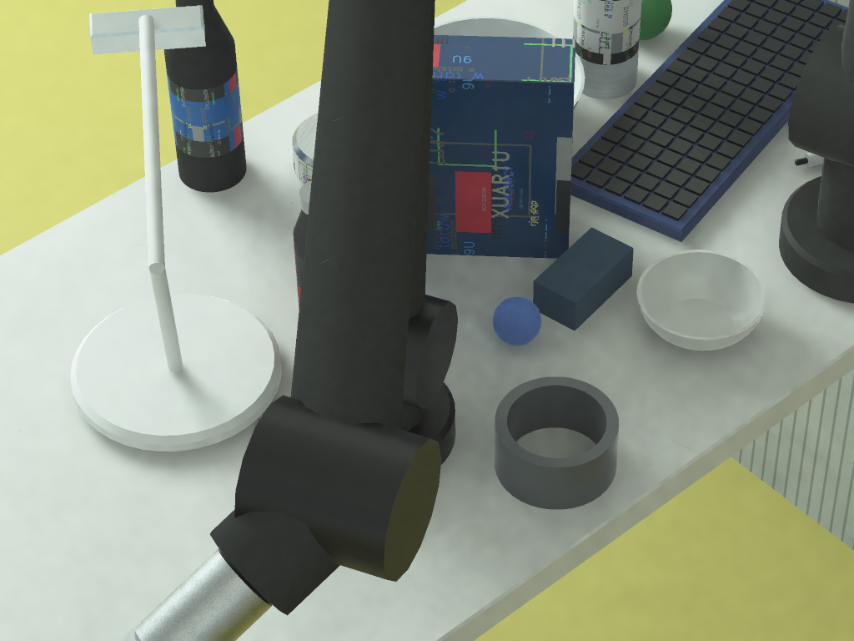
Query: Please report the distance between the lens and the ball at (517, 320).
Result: ~6.2 ft.
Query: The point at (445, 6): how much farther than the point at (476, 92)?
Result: ~5.2 ft.
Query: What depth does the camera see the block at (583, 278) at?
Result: ~6.3 ft.
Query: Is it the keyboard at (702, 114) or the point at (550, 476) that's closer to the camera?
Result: The point at (550, 476).
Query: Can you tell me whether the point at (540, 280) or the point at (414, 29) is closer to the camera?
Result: The point at (414, 29).
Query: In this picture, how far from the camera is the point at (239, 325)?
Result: ~6.3 ft.
